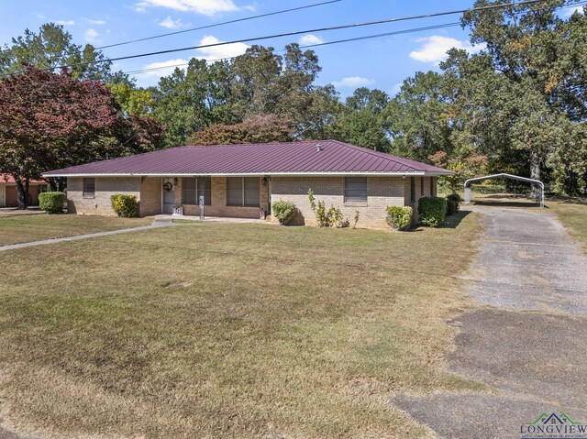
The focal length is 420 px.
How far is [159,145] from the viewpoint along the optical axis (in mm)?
35750

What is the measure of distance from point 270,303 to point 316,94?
37.6m

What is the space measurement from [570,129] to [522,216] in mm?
11166

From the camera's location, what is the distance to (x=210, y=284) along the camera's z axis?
7902 millimetres

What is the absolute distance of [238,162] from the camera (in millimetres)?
20797

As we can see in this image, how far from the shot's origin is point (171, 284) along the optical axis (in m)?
7.94

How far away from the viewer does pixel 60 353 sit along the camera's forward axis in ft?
15.7

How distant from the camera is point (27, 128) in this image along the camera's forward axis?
84.5ft

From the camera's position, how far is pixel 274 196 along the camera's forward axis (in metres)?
18.8

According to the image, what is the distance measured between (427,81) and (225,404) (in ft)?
171

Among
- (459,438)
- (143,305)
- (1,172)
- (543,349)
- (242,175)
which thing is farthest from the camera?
(1,172)

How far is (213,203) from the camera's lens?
21156 mm

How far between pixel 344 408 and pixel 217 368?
1420 millimetres

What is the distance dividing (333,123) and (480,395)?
47.4 meters

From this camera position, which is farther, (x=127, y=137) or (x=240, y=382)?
(x=127, y=137)

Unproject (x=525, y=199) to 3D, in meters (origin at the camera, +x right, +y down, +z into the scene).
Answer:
(20.22, -1.76, 36.97)

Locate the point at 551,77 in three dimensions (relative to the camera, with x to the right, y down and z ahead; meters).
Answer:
(19.35, -10.66, 31.73)

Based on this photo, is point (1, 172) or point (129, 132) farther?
point (129, 132)

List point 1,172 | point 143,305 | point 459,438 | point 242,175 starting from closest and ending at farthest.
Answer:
point 459,438 < point 143,305 < point 242,175 < point 1,172

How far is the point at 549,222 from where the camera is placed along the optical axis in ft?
65.8

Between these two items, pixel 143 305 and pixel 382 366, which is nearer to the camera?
pixel 382 366

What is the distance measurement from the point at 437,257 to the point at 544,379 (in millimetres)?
6646

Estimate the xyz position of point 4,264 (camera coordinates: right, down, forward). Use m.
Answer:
(-6.65, 1.03, 9.73)
